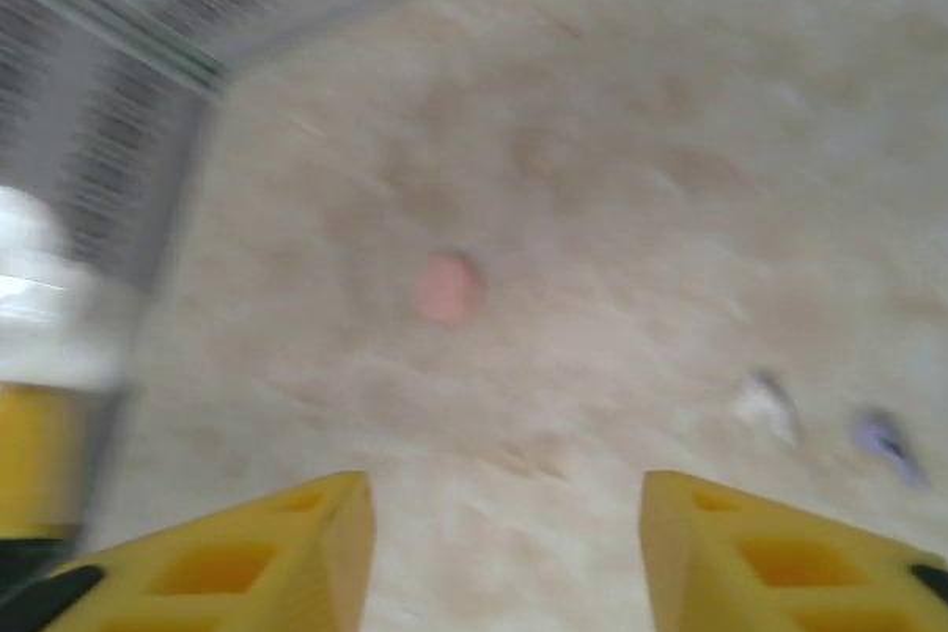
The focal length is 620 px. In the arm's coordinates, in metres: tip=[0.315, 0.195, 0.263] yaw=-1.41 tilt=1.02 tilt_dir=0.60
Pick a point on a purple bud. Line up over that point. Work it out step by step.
Purple bud: at (885, 437)
Where the gripper would land: (815, 531)
Gap right in the picture ≈ 0.038 m
Gap up in the picture ≈ 0.038 m
Picture right, in the arm's axes = (cos(yaw), sin(yaw)) = (cos(-1.41), sin(-1.41)) = (0.160, -0.987)
Picture up, in the arm's axes = (-sin(yaw), cos(yaw)) = (0.987, 0.160)
Move = gap right · picture right + gap up · picture up = 0.038 · (0.160, -0.987) + 0.038 · (0.987, 0.160) = (0.044, -0.031) m
Target = tip + move = (0.315, 0.195) + (0.044, -0.031) = (0.359, 0.164) m
Length of the move = √(0.044² + (-0.031)²) = 0.054 m
Lined up before moving (within 0.02 m)? 0.054 ≥ 0.02, so no
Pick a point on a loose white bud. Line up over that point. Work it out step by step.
Loose white bud: at (767, 407)
Where the gripper would land: (815, 531)
Gap right in the picture ≈ -0.010 m
Gap up in the picture ≈ 0.057 m
Picture right, in the arm's axes = (cos(yaw), sin(yaw)) = (cos(-1.41), sin(-1.41)) = (0.160, -0.987)
Picture up, in the arm's axes = (-sin(yaw), cos(yaw)) = (0.987, 0.160)
Move = gap right · picture right + gap up · picture up = -0.010 · (0.160, -0.987) + 0.057 · (0.987, 0.160) = (0.055, 0.019) m
Target = tip + move = (0.315, 0.195) + (0.055, 0.019) = (0.370, 0.214) m
Length of the move = √(0.055² + 0.019²) = 0.058 m
Lined up before moving (within 0.02 m)? 0.058 ≥ 0.02, so no
